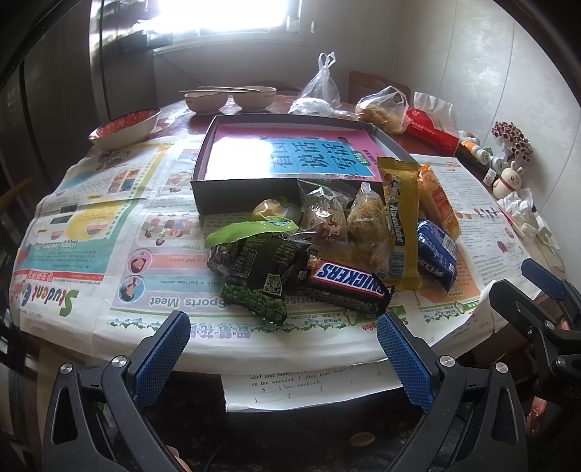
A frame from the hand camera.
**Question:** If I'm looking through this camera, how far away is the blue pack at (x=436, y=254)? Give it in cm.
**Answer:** 17.5 centimeters

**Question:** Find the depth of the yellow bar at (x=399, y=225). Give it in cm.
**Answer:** 16.5 centimeters

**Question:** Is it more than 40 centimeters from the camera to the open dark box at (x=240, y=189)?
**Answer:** no

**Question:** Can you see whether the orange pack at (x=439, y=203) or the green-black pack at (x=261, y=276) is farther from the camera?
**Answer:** the orange pack

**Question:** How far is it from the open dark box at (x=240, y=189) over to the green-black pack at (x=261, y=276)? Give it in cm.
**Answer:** 9.7 centimeters

